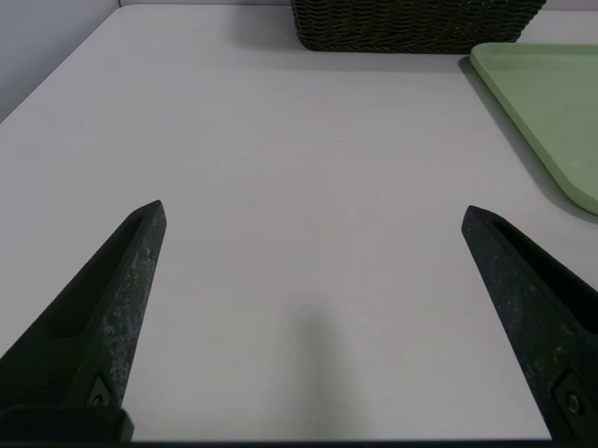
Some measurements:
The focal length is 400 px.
How much distance separates the camera from the surface at <326, 378>?
[A] 176 mm [B] 824 mm [C] 1780 mm [D] 381 mm
Answer: A
Depth comparison between the surface at <496, 43> and the surface at <562, 166>: which is farther?
[A] the surface at <562, 166> [B] the surface at <496, 43>
Answer: B
I need the depth offset of the surface at <348, 180> relative to the surface at <338, 328>, please.
[A] 18 mm [B] 39 mm [C] 82 mm
Answer: C
Which one is farther, camera-wise: the surface at <61, 173> or the surface at <466, 392>?
[A] the surface at <466, 392> [B] the surface at <61, 173>
Answer: B
